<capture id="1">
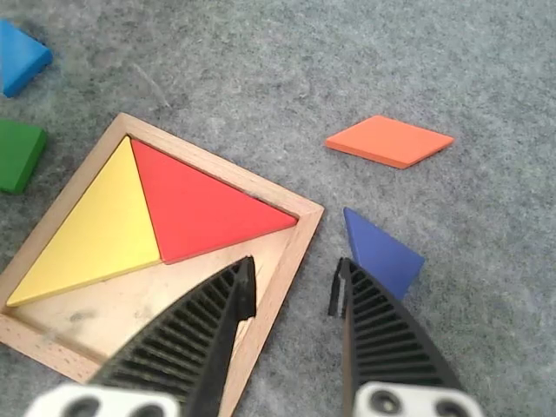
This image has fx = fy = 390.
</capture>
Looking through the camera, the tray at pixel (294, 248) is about 20.4 cm away.
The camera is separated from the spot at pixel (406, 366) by 8.5 cm.
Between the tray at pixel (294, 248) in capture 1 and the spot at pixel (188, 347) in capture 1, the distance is 11.5 cm.
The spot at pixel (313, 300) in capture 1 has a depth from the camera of 20.2 cm.
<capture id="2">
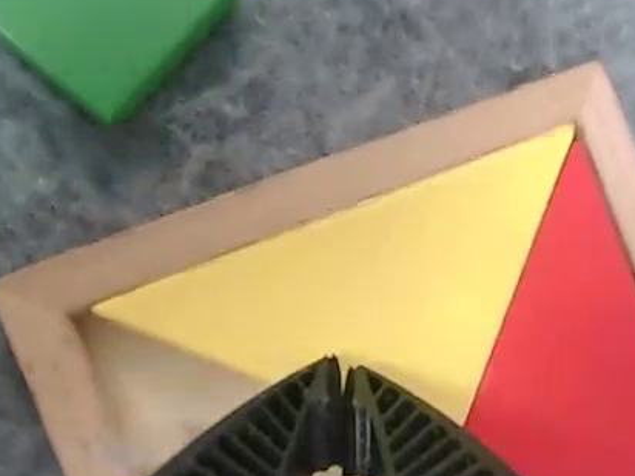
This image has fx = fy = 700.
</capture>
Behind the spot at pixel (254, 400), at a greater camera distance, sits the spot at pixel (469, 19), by 4.0 cm.
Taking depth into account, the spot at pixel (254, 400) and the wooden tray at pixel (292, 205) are 4.4 cm apart.
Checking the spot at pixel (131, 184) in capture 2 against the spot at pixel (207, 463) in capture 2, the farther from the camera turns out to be the spot at pixel (131, 184) in capture 2.
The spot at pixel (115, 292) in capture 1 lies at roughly 19.2 cm from the camera.
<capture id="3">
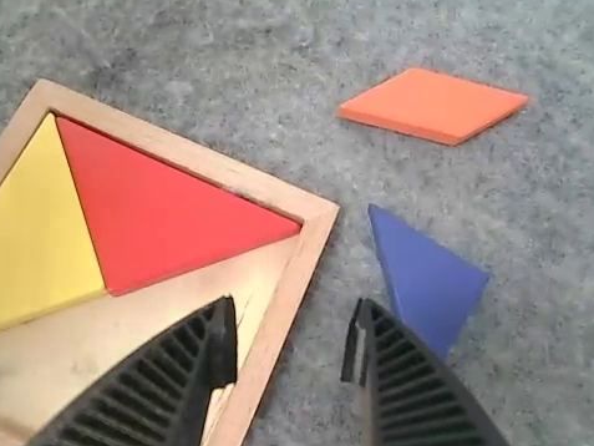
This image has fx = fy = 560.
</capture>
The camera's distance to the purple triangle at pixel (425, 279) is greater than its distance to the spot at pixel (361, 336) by 7.9 cm.
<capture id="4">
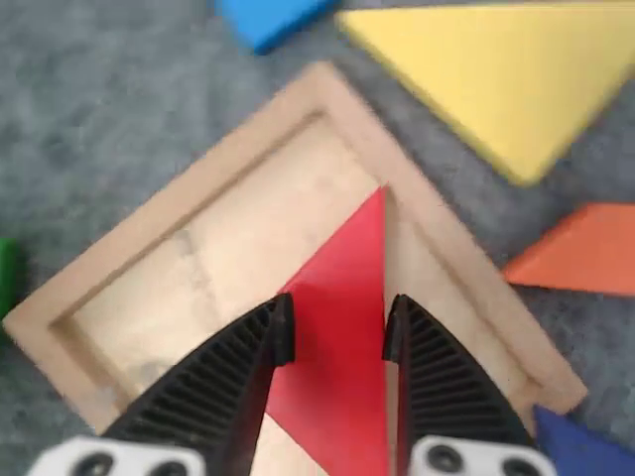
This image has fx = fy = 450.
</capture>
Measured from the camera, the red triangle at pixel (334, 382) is 13.4 cm away.
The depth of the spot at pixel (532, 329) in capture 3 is 21.0 cm.
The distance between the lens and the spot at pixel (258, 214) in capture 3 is 20.1 cm.
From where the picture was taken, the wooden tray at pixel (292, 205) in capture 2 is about 14.3 cm away.
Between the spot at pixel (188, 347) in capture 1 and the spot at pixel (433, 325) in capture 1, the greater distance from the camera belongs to the spot at pixel (433, 325) in capture 1.
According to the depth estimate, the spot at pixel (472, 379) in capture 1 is 19.6 cm from the camera.
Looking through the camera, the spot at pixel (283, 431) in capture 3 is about 19.0 cm away.
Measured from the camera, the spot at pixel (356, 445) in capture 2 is 11.8 cm away.
